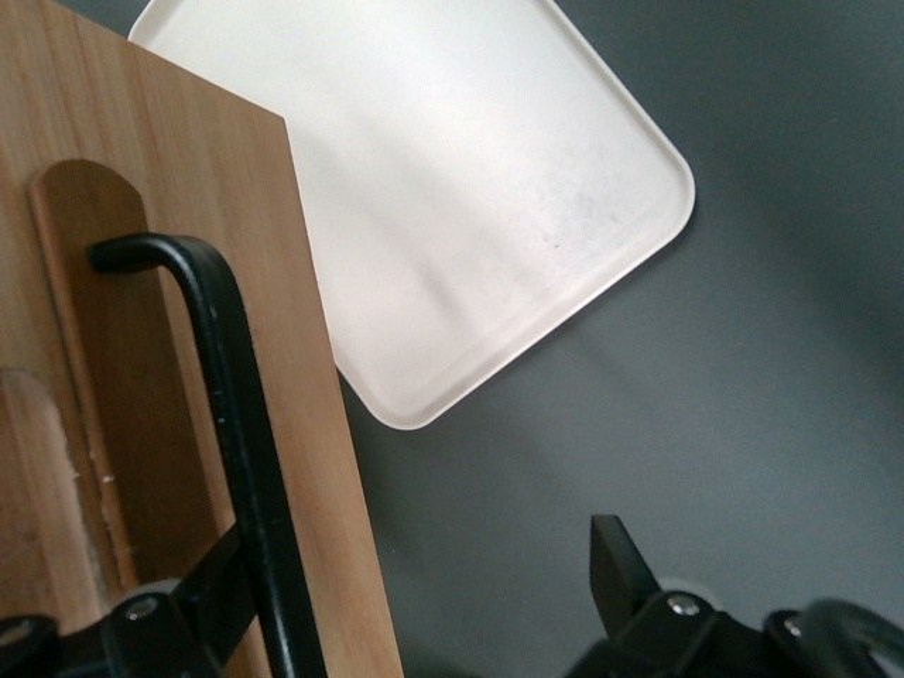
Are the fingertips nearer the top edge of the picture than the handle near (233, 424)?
No.
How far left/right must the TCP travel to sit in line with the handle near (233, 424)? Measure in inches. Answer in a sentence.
To line the gripper up with the handle near (233, 424), it needs to move 1.5 inches to the left.
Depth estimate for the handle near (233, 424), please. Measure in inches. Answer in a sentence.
Seen from the camera, the handle near (233, 424) lies at a depth of 4.7 inches.
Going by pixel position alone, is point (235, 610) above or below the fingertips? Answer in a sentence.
In the camera image, point (235, 610) is below the fingertips.
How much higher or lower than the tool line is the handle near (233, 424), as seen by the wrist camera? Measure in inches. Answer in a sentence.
In the gripper frame, the vertical correction needed to align with the handle near (233, 424) is 1.5 inches up.
